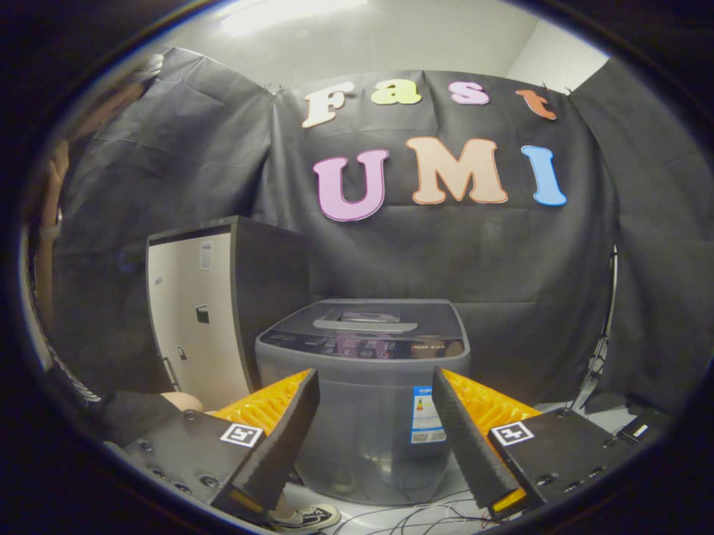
please estimate depth for the tall cabinet at pixel column 198, row 327
Report lengths in inches.
Maybe 15.9 inches.

Using depth, how far is the tall cabinet at pixel column 198, row 327 from the point at column 494, row 310 (inches)?
About 33.1 inches, straight-line.

Looking at this photo, what's the depth of the point at column 406, row 180 (inches)?
Its depth is about 31.3 inches.

What is the distance between the point at column 260, row 255 and the point at column 406, row 180, measured point to point (inches)?
Roughly 23.4 inches.

